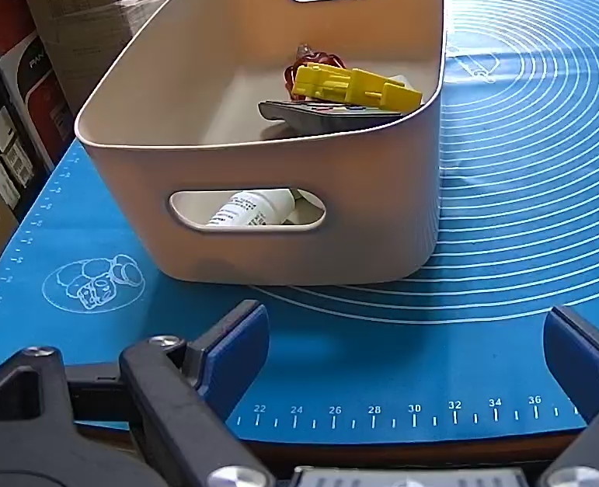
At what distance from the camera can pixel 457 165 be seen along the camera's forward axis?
38.8cm

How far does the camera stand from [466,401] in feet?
0.880

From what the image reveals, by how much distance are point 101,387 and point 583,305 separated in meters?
0.267

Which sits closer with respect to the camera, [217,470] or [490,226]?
[217,470]

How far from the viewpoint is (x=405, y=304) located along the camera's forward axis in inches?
12.51

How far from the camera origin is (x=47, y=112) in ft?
4.082

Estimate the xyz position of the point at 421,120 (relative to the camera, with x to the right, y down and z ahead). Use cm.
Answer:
(5.2, -5.3, 24.2)

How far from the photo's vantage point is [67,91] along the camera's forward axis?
1.232 metres

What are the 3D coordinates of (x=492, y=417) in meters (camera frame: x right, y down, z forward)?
(0.089, 0.085, 0.259)

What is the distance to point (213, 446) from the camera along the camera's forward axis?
2.82 inches

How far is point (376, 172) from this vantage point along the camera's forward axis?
256 mm

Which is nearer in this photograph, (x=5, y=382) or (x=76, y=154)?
(x=5, y=382)

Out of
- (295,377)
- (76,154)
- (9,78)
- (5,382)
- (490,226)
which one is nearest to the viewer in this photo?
(5,382)

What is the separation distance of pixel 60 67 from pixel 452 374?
118.4 centimetres

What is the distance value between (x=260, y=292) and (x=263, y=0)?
0.935ft

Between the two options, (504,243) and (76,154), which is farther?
(76,154)

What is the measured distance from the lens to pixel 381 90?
36.3 centimetres

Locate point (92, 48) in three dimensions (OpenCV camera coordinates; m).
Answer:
(-0.455, -0.394, 1.132)

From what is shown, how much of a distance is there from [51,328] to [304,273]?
17.8cm

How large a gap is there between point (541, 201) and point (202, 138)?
261 mm

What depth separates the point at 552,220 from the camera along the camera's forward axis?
33.3 centimetres

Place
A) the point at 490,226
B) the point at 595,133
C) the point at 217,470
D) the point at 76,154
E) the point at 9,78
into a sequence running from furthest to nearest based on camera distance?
the point at 9,78, the point at 76,154, the point at 595,133, the point at 490,226, the point at 217,470
